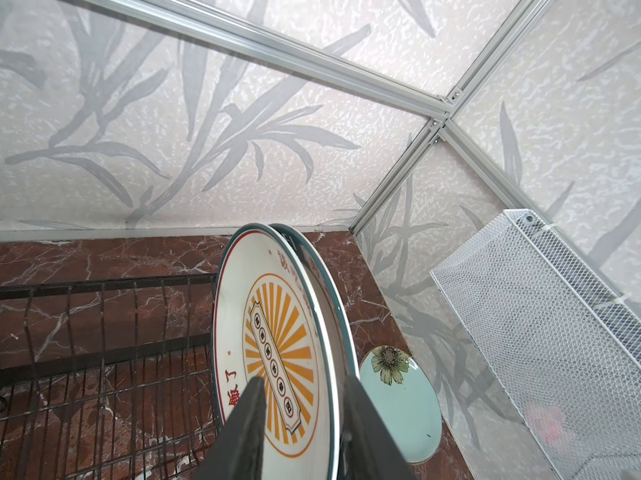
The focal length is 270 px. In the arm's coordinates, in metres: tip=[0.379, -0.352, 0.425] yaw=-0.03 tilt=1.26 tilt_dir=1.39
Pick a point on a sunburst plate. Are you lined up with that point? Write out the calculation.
Sunburst plate: pixel (275, 332)
Where the gripper would land if lowered straight down: (176, 478)
Gap right in the picture ≈ 0.020 m
Gap up in the picture ≈ 0.067 m
Picture right, in the arm's axes = (cos(yaw), sin(yaw)) = (cos(-0.03), sin(-0.03)) = (1.000, -0.030)
Picture up, in the arm's axes = (-sin(yaw), cos(yaw)) = (0.030, 1.000)
Move = gap right · picture right + gap up · picture up = 0.020 · (1.000, -0.030) + 0.067 · (0.030, 1.000) = (0.022, 0.066) m
New position = tip + move = (0.379, -0.352) + (0.022, 0.066) = (0.401, -0.286) m
Distance to move = √(0.022² + 0.066²) = 0.070 m
Lined up (within 0.02 m)? 0.070 ≥ 0.02, so no
